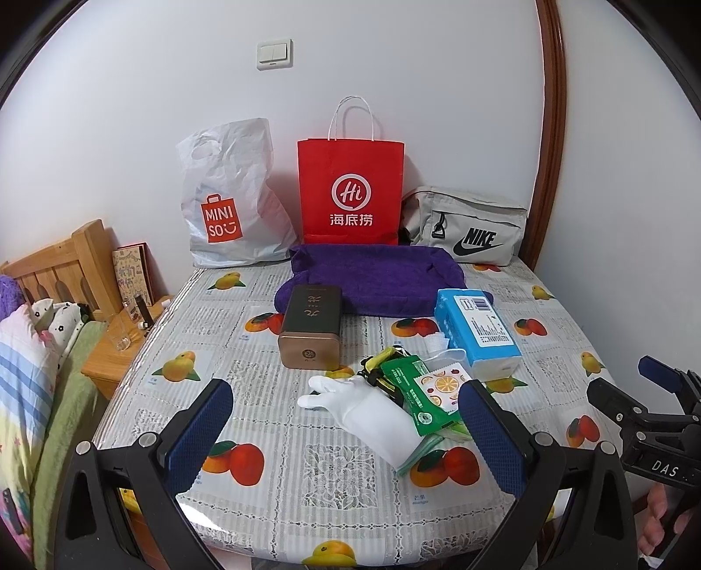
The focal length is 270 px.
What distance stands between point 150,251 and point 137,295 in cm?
18.6

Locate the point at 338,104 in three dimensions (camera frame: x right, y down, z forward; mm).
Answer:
(-18, -490, 525)

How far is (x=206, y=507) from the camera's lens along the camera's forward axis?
19.7cm

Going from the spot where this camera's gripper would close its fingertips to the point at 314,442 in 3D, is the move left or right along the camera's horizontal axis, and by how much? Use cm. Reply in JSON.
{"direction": "left", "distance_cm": 3.6}

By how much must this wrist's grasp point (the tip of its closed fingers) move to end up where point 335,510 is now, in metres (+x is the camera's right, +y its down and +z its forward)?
(-0.010, 0.172, 0.083)

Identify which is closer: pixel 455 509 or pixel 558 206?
pixel 455 509

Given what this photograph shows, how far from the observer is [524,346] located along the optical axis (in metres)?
0.402

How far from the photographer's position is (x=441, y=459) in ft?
0.851

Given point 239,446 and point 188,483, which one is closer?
point 188,483

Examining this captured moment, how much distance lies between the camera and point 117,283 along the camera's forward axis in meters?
0.691

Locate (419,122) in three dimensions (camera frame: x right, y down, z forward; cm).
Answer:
(18.9, -46.7, 55.7)

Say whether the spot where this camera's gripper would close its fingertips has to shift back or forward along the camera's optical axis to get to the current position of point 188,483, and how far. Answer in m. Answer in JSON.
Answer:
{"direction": "back", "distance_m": 0.069}

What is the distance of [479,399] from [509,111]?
83.7 centimetres

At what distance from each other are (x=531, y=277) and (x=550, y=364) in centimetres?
33.7

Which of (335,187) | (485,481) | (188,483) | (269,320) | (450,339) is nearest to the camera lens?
(188,483)

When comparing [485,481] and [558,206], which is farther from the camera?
[558,206]

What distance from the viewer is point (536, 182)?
63.4cm

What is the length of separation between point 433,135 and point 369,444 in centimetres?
70.0

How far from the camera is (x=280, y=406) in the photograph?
31.3cm

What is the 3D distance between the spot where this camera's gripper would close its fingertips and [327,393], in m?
0.177

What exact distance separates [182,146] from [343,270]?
17.88 inches

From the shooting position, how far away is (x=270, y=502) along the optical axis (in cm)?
21.5

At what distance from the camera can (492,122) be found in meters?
0.542

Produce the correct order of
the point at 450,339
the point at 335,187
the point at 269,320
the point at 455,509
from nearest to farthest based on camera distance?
the point at 455,509, the point at 450,339, the point at 269,320, the point at 335,187

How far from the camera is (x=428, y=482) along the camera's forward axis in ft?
0.777

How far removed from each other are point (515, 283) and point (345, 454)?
22.26 inches

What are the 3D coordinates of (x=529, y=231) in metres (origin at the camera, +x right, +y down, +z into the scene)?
(0.608, -0.242, 0.718)
